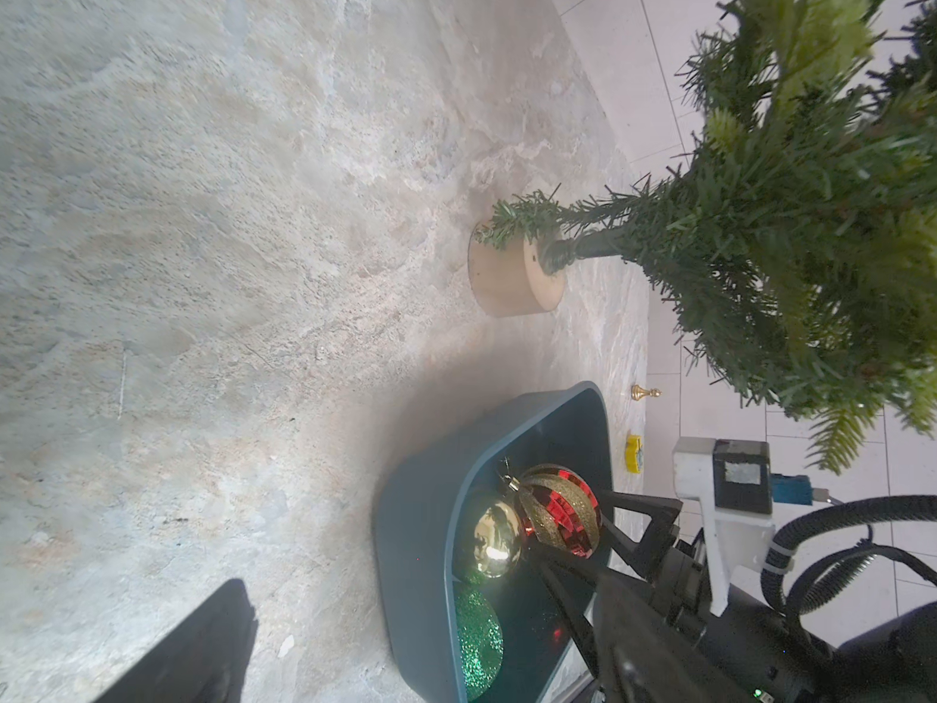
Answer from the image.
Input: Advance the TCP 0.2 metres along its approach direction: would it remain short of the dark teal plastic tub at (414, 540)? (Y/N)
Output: N
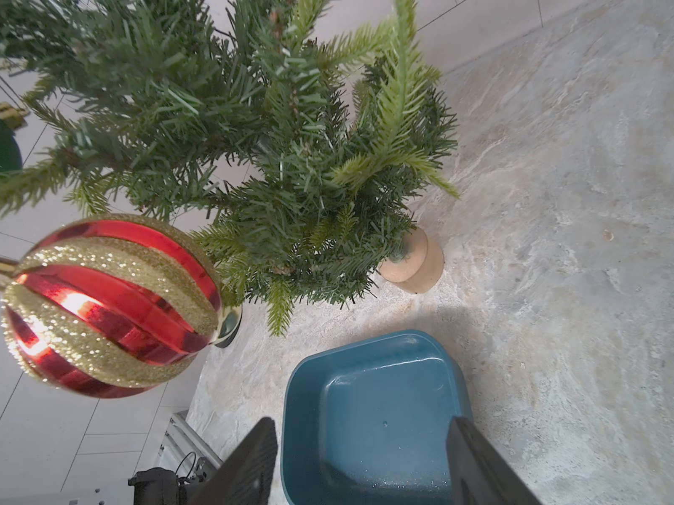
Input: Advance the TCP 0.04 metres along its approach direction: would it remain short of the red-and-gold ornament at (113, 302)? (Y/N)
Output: N
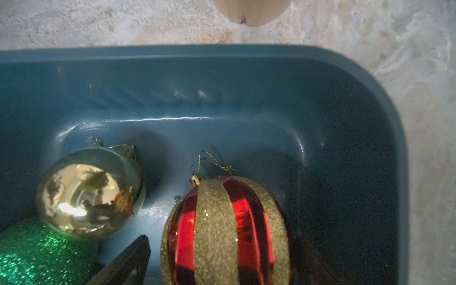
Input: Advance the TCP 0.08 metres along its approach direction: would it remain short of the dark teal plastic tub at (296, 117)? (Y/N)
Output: N
